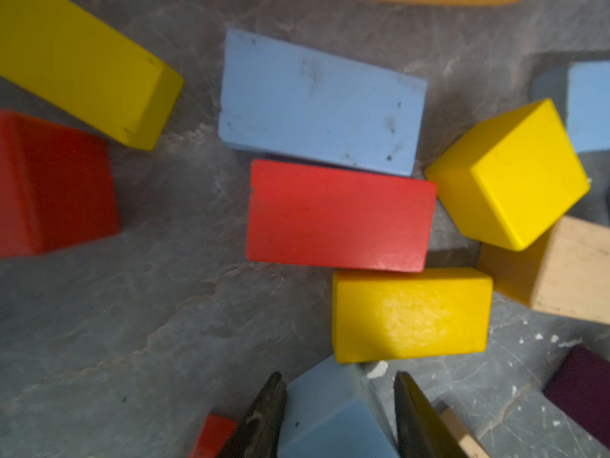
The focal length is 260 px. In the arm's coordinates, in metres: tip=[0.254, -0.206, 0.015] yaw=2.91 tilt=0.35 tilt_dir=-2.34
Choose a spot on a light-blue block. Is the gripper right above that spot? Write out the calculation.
Light-blue block: at (332, 412)
Where the gripper would land: (339, 375)
Offset right in the image ≈ -0.006 m
Offset up in the image ≈ 0.004 m
Image right, in the arm's axes = (cos(yaw), sin(yaw)) = (cos(2.91), sin(2.91)) = (-0.973, 0.230)
Image up, in the arm's axes = (-sin(yaw), cos(yaw)) = (-0.230, -0.973)
Move = offset right × image right + offset up × image up = -0.006 × (-0.973, 0.230) + 0.004 × (-0.230, -0.973) = (0.005, -0.005) m
New position = tip + move = (0.254, -0.206) + (0.005, -0.005) = (0.259, -0.211) m
Length of the move = √(0.005² + (-0.005)²) = 0.007 m
Lined up (within 0.02 m)? 0.007 < 0.02, so yes
